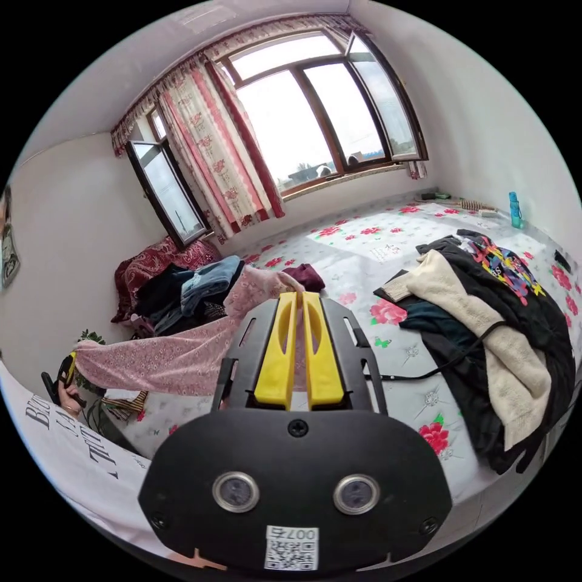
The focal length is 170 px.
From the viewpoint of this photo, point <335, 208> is 154.9 cm away.
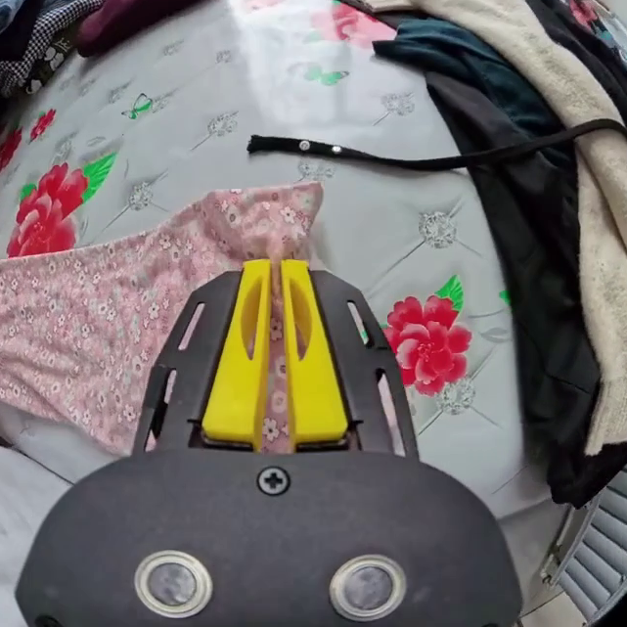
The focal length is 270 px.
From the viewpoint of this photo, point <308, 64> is 23.7 cm away.
